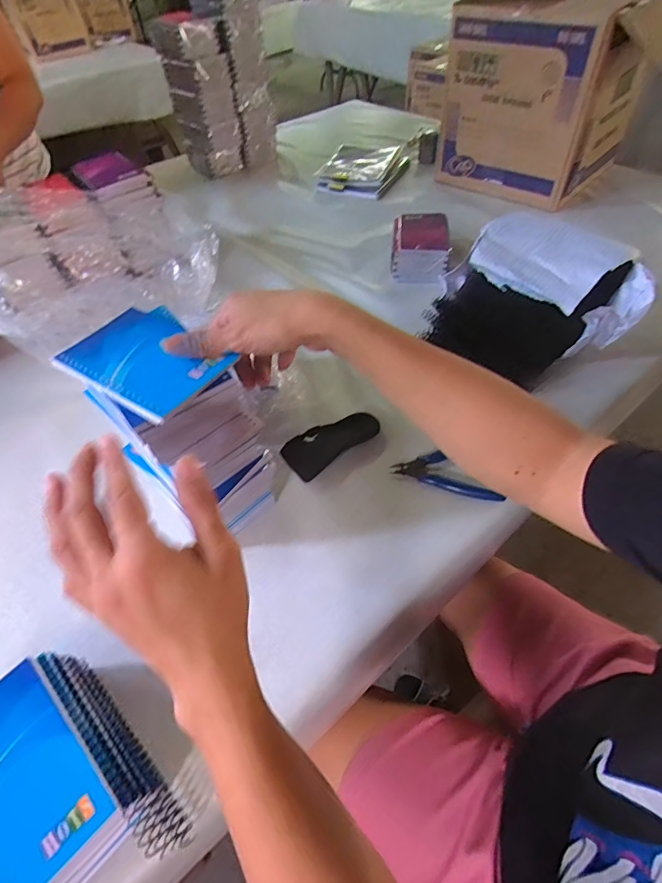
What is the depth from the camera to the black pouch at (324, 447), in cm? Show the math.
Edges: (289, 468), (369, 413)
Real size across the line of sight ≈ 11.7 cm
Apparent size = √((369 − 289)² + (468 − 413)²) = 97 px
Focal length ≈ 450 px
Distance from the camera = focal length × real size ÷ apparent size = 450 × 11.7 ÷ 97 = 54.3 cm
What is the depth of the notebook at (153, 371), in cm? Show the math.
Edges: (52, 361), (237, 356)
Real size across the line of sight ≈ 14.4 cm
Apparent size = √((237 − 52)² + (361 − 356)²) = 185 px
Distance from the camera = focal length × real size ÷ apparent size = 450 × 14.4 ÷ 185 = 35.0 cm
